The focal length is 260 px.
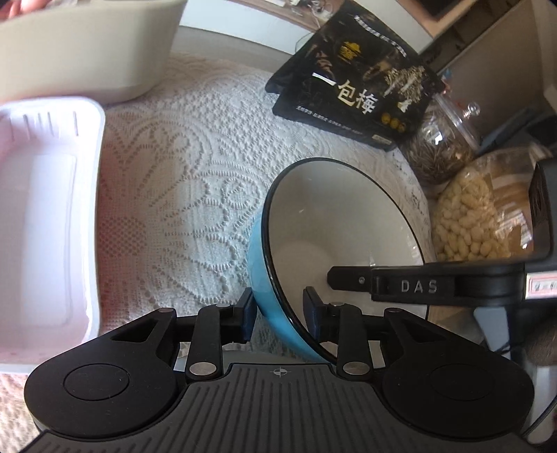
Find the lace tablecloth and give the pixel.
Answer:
(194, 194)

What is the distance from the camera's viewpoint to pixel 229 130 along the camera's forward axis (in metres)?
0.240

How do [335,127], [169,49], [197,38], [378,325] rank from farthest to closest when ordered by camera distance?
[197,38] → [335,127] → [169,49] → [378,325]

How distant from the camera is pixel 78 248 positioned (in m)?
0.128

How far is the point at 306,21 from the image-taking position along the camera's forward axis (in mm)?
1235

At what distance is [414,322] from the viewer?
0.265ft

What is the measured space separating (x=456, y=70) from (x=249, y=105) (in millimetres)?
3096

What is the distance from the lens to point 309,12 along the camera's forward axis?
1319 millimetres

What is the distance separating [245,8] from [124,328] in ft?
5.132

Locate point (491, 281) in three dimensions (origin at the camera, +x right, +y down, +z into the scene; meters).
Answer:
(0.092, 0.022, 0.083)

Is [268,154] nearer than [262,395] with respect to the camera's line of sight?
No

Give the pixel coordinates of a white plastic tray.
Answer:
[41,209]

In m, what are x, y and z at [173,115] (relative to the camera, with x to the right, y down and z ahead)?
(-0.099, -0.107, 0.213)

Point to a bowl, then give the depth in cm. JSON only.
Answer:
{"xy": [341, 223], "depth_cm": 20.0}

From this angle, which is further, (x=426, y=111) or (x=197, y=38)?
(x=197, y=38)

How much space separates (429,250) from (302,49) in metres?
0.317

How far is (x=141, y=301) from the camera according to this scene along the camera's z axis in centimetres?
14.0

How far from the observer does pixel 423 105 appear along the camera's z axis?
336mm

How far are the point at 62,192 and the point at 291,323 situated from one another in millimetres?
171

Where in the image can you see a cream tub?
(87, 52)

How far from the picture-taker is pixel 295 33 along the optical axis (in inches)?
49.42
